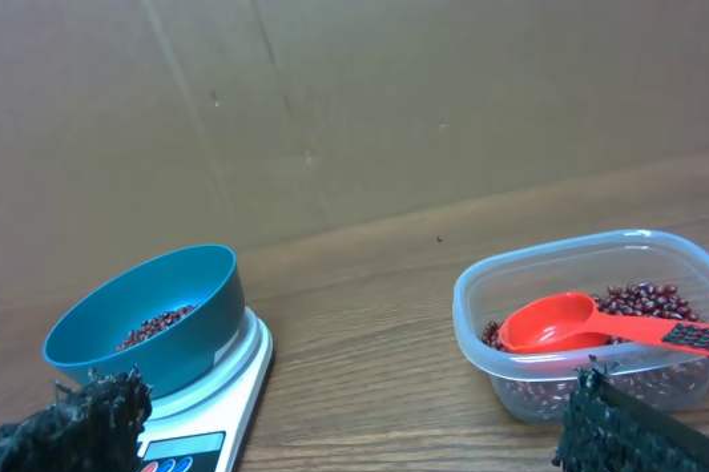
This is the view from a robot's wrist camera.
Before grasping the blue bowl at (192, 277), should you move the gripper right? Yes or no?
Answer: No.
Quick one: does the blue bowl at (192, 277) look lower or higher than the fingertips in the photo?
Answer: Higher.
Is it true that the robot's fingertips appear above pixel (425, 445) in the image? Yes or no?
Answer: Yes.
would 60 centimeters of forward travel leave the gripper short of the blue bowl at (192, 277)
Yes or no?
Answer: No.
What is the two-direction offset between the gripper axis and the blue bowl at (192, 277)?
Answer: 17.9 centimeters to the left, 15.4 centimeters down.
